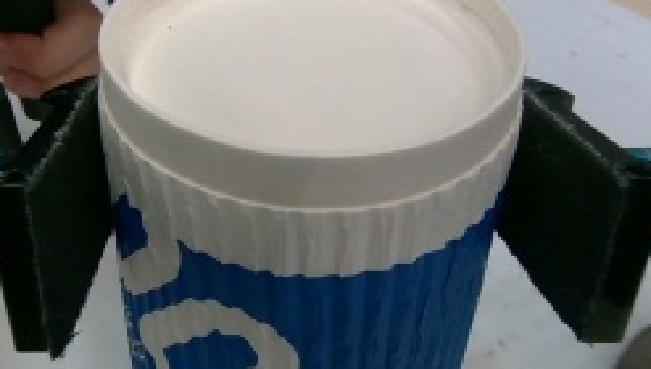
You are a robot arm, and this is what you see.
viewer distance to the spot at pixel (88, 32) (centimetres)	22.3
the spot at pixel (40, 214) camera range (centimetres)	7.0
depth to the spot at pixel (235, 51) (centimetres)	7.8
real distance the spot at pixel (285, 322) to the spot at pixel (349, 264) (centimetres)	1.2
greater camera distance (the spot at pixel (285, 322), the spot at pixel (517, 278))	spot at pixel (517, 278)
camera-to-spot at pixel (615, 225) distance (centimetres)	7.7
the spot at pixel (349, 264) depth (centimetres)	6.9
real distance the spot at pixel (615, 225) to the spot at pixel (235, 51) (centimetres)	5.4
